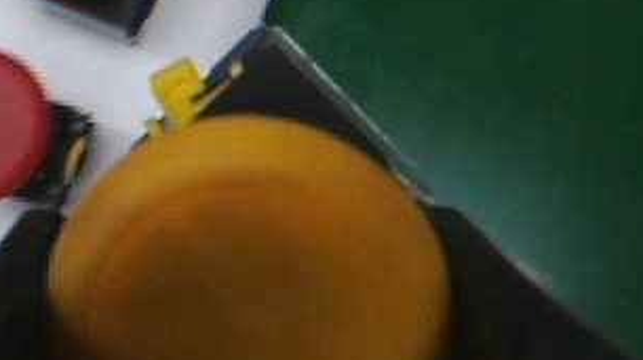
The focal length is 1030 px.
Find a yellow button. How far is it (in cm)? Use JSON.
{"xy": [249, 318], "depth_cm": 9.5}
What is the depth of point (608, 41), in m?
0.259
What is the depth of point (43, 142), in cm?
25.3
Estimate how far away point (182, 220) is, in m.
0.096
